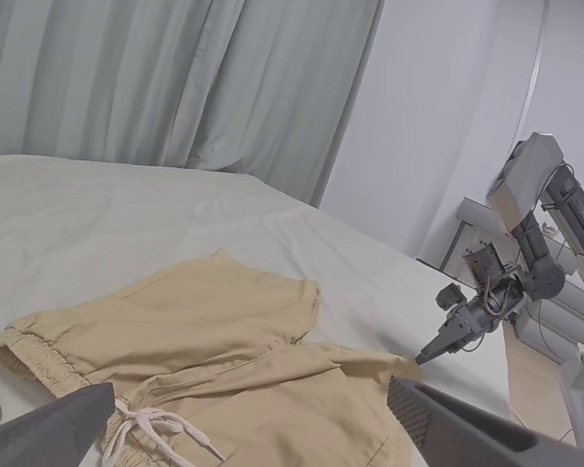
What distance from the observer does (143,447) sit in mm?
195

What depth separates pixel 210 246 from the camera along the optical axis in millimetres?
643

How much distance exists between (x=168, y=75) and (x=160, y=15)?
257 millimetres

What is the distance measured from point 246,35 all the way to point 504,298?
1.466 m

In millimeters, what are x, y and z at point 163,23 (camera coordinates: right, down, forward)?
(-491, -863, 972)

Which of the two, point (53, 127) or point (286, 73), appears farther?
point (286, 73)

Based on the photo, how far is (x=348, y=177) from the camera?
2.315 meters

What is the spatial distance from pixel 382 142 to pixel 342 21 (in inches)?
35.76

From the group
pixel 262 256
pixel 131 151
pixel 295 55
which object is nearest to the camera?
pixel 262 256

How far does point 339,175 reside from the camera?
91.74 inches

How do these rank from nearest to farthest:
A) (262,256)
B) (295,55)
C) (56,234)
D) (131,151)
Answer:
1. (56,234)
2. (262,256)
3. (131,151)
4. (295,55)

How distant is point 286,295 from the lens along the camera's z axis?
55.0 centimetres

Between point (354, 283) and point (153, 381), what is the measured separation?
0.558 metres

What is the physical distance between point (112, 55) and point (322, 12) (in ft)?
4.191

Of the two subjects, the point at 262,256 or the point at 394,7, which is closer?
the point at 262,256

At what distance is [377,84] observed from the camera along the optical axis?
6.910 ft

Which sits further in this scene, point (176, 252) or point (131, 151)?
point (131, 151)

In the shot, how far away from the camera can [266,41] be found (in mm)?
1373

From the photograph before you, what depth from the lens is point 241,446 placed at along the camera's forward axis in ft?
0.790

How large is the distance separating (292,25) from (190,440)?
180.6cm

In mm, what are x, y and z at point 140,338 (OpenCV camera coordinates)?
(-140, 99, 244)

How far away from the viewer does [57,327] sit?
21.0 cm

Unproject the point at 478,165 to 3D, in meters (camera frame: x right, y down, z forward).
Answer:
(1.565, -0.561, 2.271)
